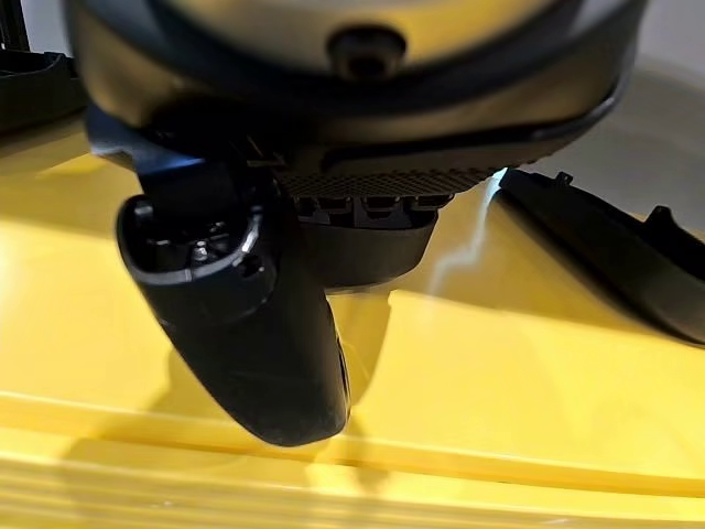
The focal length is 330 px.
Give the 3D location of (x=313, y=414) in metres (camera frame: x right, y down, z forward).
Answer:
(-0.009, 0.031, 0.076)

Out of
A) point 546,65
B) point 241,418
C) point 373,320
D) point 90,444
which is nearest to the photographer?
point 546,65

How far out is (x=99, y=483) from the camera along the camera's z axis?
0.091 m

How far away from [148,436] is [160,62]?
103 millimetres

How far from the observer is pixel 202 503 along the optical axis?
0.096 meters

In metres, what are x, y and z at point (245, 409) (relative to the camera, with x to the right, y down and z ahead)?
(-0.023, 0.028, 0.070)

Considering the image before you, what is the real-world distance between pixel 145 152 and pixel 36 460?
3.80 inches

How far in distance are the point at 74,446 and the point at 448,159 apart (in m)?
0.126

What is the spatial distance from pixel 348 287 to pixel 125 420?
0.323 feet

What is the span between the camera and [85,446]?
97mm

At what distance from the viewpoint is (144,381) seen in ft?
0.363

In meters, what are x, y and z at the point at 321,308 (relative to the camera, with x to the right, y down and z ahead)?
(-0.007, 0.007, 0.073)

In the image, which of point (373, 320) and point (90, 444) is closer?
point (90, 444)

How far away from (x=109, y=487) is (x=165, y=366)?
36 mm

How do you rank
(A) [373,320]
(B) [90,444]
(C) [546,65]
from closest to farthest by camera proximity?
(C) [546,65]
(B) [90,444]
(A) [373,320]

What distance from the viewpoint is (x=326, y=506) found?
108mm

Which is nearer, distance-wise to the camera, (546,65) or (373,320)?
(546,65)

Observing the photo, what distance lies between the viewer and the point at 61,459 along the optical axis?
0.092 m

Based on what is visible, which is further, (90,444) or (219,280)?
(90,444)

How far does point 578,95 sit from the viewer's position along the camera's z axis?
51 millimetres

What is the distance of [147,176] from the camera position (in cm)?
5.6

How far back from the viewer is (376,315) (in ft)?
0.529
